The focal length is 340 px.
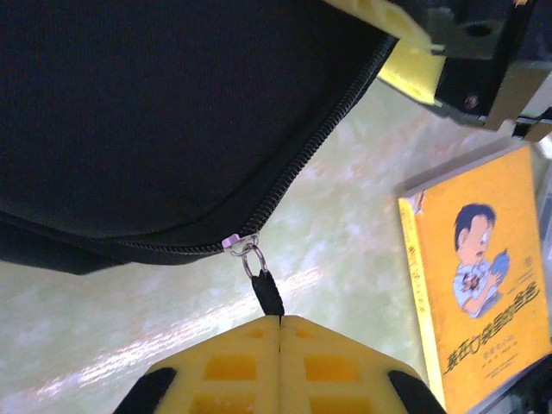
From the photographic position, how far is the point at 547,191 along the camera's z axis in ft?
1.064

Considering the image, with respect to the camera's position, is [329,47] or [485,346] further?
[485,346]

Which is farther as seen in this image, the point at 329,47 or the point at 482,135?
the point at 482,135

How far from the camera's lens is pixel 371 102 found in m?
0.231

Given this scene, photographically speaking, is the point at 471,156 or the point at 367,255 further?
the point at 471,156

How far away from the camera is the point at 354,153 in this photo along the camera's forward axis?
0.752 ft

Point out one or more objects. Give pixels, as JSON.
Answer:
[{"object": "slider", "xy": [233, 242]}]

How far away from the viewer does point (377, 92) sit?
232 millimetres

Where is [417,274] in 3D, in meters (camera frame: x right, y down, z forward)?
(0.107, 0.052, 0.256)

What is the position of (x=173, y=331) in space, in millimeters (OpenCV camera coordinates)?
(-57, 70, 189)

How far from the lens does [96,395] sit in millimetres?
175

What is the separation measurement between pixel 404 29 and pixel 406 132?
0.165 meters

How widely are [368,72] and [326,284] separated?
0.140 m

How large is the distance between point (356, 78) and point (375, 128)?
0.312ft

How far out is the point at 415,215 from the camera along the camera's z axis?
0.242m

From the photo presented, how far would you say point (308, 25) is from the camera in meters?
0.144

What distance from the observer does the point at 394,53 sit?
14.0 centimetres

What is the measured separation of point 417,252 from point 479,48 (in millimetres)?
187
